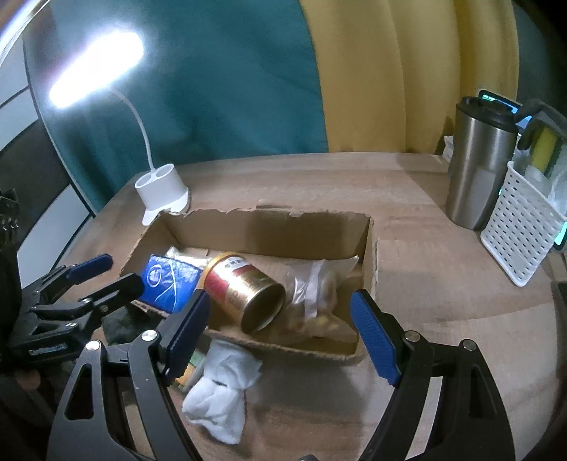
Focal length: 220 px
distance from camera to the blue tissue pack @ (170, 279)? Answer in a sentence.

Seen from the camera, the blue tissue pack @ (170, 279) lies at a depth of 19.8 cm.

In this picture, how far from the camera is the torn cardboard box @ (269, 227)? Answer in a sentence.

Seen from the camera, the torn cardboard box @ (269, 227) lies at a depth of 22.4 cm.

the white sock @ (223, 382) further than 10 cm from cam
True or false?

True

Is the spot at pixel (265, 301) located more distant from the camera compared to the spot at pixel (439, 217)? True or false?

False

What's the distance to the spot at pixel (374, 105) from the camera position? Answer in a sentence.

In this image, the depth of the spot at pixel (374, 105) is roughly 31.8 cm.

Find the distance between the spot at pixel (259, 409) and the camera. Answer in a sentence.

The spot at pixel (259, 409) appears at a camera distance of 14.3 cm.

